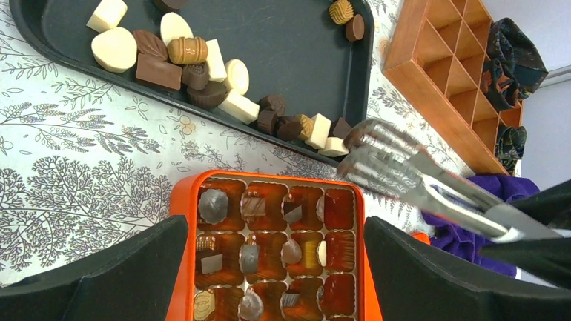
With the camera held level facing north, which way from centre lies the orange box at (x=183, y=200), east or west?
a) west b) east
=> a) west
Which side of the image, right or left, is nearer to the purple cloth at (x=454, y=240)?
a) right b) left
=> a) right
